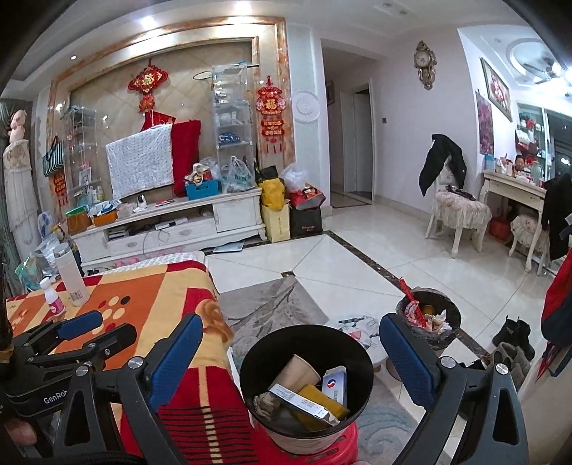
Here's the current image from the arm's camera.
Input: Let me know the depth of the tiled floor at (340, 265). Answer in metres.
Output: 1.55 m
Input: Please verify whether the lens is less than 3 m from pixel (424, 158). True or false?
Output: True
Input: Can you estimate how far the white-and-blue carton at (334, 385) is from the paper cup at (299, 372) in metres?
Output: 0.07 m
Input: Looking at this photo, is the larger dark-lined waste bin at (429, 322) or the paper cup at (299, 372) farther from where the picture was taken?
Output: The larger dark-lined waste bin
